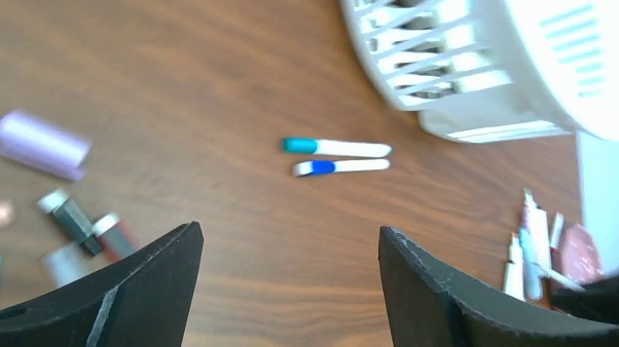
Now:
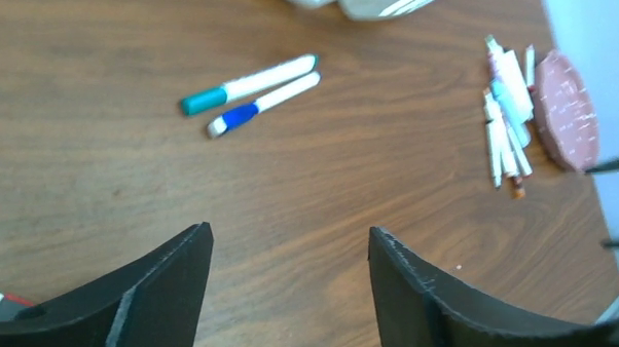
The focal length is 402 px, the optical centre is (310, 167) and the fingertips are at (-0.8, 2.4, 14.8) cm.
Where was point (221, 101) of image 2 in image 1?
[311, 150]
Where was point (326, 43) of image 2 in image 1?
[398, 141]
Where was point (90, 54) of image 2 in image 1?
[237, 80]
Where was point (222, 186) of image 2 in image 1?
[287, 216]
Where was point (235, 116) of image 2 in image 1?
[316, 166]
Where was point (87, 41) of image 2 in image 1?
[240, 70]
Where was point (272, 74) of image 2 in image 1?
[354, 147]
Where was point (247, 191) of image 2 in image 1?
[304, 229]
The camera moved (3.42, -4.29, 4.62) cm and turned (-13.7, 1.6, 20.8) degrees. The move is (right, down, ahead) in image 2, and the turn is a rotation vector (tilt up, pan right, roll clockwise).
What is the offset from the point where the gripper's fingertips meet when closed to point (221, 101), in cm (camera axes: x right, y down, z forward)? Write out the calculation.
Same point in image 1: (311, 150)
Lens distortion: small
Without the rotation = (311, 150) rotated by (13.7, -1.6, -20.8) degrees = (276, 56)
Shift in x = 276 - 221 = 55 px
Pixels from centre = 276 - 310 = -34 px
Depth = (focal length * move right - pixels from centre * move ahead) / shift = (402 * 3.42 - (-34) * 4.62) / 55 = (1374.84 - (-157.08)) / 55 = 1531.92 / 55 = 27.9 cm
Right of the camera = (x - centre x) * depth / focal length = (221 - 310) * 27.9 / 402 = -6.2 cm
Down from the camera = (y - centre y) * depth / focal length = (101 - 167) * 27.9 / 402 = -4.6 cm
Offset = (right, down, depth) - fingertips = (-6.2, -4.6, 27.9) - (-0.8, 2.4, 14.8) = (-5.4, -7.0, 13.1) cm
Between the fingers? no
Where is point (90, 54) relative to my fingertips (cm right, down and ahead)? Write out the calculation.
Same point in image 1: (237, 80)
Lens distortion: small
Without the rotation = (237, 80) rotated by (13.7, -1.6, -20.8) degrees = (173, 11)
Shift in x = 173 - 90 = 83 px
Pixels from centre = 173 - 310 = -137 px
Depth = (focal length * move right - pixels from centre * move ahead) / shift = (402 * 3.42 - (-137) * 4.62) / 83 = (1374.84 - (-632.94)) / 83 = 2007.78 / 83 = 24.2 cm
Right of the camera = (x - centre x) * depth / focal length = (90 - 310) * 24.2 / 402 = -13.2 cm
Down from the camera = (y - centre y) * depth / focal length = (54 - 167) * 24.2 / 402 = -6.8 cm
Offset = (right, down, depth) - fingertips = (-13.2, -6.8, 24.2) - (-0.8, 2.4, 14.8) = (-12.4, -9.2, 9.4) cm
Between the fingers? no
